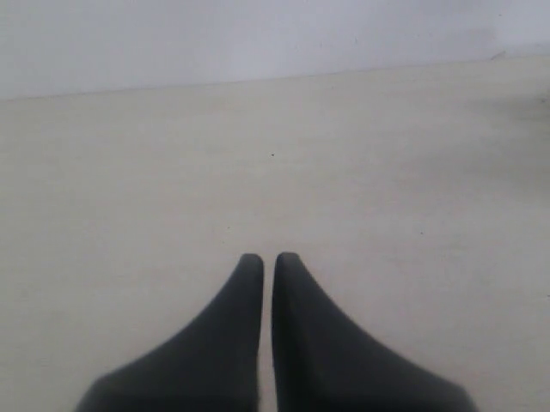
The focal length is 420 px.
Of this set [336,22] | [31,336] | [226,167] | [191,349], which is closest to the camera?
[191,349]

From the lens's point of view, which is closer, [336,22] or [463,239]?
[463,239]

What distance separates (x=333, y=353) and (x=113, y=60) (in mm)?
674

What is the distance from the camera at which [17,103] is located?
653 mm

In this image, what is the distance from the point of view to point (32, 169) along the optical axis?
19.27 inches

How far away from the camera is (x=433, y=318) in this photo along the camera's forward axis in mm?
281

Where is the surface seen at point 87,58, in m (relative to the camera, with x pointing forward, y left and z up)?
(0.653, 0.284, 0.197)

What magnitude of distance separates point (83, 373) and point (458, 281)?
260 mm

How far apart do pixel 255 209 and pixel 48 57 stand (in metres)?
0.477

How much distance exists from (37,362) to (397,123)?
0.404 metres

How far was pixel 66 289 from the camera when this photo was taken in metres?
0.334

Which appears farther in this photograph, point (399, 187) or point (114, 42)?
point (114, 42)

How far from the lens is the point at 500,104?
49.4 cm

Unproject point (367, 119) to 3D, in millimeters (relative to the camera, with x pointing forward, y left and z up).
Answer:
(494, -110, 79)

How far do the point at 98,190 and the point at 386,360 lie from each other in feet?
1.389

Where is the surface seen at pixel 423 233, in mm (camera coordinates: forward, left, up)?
(343, -121, -37)

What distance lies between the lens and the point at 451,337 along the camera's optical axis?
269 millimetres

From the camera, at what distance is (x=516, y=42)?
0.640m

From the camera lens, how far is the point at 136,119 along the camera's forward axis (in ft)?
1.853

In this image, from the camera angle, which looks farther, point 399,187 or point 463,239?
point 399,187

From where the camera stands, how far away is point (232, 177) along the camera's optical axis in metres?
0.435

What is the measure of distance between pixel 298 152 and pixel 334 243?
0.461 ft

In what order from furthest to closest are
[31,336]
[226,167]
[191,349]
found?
[226,167]
[31,336]
[191,349]
